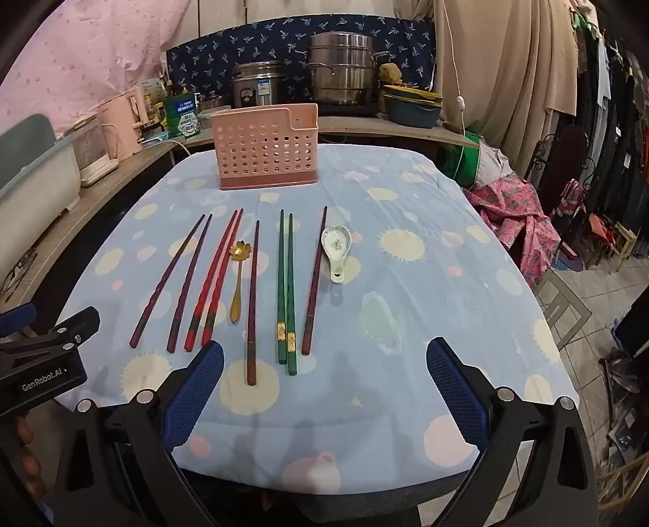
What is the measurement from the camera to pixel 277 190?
0.43m

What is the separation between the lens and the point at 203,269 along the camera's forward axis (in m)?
0.29

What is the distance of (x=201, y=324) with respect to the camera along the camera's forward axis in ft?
0.76

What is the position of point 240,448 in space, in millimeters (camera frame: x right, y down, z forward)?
(-64, 140, 147)

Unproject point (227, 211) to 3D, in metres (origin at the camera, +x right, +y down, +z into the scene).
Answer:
(-0.155, -0.085, 0.382)

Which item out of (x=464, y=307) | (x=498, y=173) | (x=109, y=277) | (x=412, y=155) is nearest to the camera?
(x=464, y=307)

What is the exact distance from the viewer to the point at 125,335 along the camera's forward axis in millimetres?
211

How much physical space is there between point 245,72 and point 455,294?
1.11 m

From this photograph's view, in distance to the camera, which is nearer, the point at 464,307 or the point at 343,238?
the point at 464,307

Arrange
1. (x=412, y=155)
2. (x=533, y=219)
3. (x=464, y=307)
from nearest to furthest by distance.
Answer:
(x=464, y=307)
(x=412, y=155)
(x=533, y=219)

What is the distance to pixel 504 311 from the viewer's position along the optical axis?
0.788 ft

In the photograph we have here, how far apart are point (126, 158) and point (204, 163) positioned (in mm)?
407

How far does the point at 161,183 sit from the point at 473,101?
1.38 m

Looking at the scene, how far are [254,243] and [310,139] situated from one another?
217 millimetres

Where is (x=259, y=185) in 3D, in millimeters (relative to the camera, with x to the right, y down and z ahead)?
(-119, -144, 438)

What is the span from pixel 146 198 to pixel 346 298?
473 millimetres

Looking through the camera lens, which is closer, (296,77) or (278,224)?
(278,224)

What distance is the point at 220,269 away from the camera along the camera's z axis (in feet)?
0.93

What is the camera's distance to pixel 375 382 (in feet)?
0.63

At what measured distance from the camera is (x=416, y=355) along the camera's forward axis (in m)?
0.21

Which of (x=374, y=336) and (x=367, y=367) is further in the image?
(x=374, y=336)

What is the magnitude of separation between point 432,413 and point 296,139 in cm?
42.9

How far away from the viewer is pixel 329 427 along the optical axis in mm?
164
